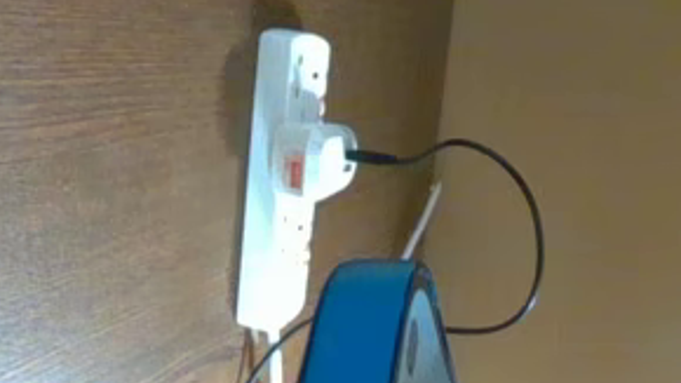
Operator: Find the distance between the spot at pixel x=618, y=240 and the spot at pixel x=62, y=135. Use millimeters. Roughly is fine. Use a full sentence.
Robot: The distance from the spot at pixel x=618, y=240 to the spot at pixel x=62, y=135 is 617 millimetres.
Operator: How far would I have to move to get from the spot at pixel x=282, y=121 to the spot at pixel x=69, y=142 in a straight line? Use millimeters. Roughly is fine. Use a full sentence.
Robot: The vector from the spot at pixel x=282, y=121 to the spot at pixel x=69, y=142 has a length of 162 millimetres.
Operator: What's the distance from my viewpoint to the spot at pixel x=618, y=240? Use millimeters. Roughly is fine. Use a full sentence.
Robot: From the lens, the spot at pixel x=618, y=240 is about 812 millimetres away.
Operator: Tell me how far into the scene the spot at pixel x=111, y=123 sits, measured from the camera. Use millimeters. Roughly is fine. Use a full sentence.
Robot: The spot at pixel x=111, y=123 is at a depth of 411 millimetres.
Operator: What's the camera depth reading for the spot at pixel x=278, y=346? Use millimeters. Roughly is fine. Use a full sentence.
Robot: The z-distance from the camera to the spot at pixel x=278, y=346 is 619 millimetres.
Operator: Along the viewing direction, how far away is the spot at pixel x=428, y=238? Use millimeters. Roughly is fine. Use a full sentence.
Robot: The depth at the spot at pixel x=428, y=238 is 922 millimetres.
Operator: What's the range from the camera to the spot at pixel x=62, y=135? Use millimeters. Roughly is fine. Use a full sentence.
Robot: In camera coordinates, the spot at pixel x=62, y=135 has a depth of 383 millimetres.
Operator: Can you measure the spot at pixel x=111, y=123 to the spot at pixel x=428, y=238? Use millimeters. Roughly is fine. Use a full sentence.
Robot: Measured point to point, the spot at pixel x=111, y=123 and the spot at pixel x=428, y=238 are 564 millimetres apart.
